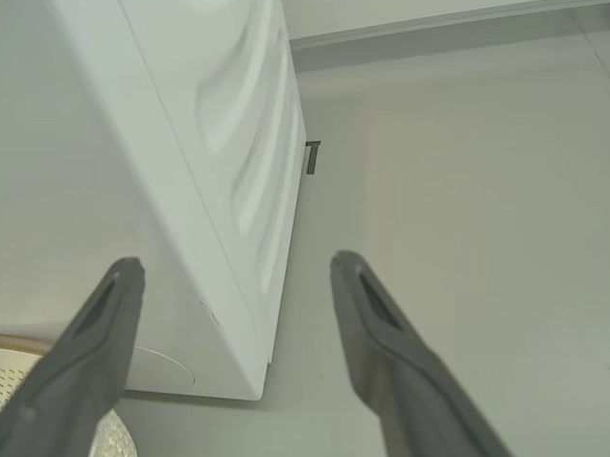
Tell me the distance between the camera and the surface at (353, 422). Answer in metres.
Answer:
0.467 m.
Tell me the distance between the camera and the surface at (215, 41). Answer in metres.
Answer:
0.352 m.
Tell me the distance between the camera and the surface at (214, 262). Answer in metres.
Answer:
0.354 m.
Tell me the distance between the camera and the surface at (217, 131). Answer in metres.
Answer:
0.358 m.
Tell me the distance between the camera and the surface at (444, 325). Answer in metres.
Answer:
0.519 m.
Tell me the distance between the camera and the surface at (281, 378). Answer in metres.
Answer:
0.503 m.
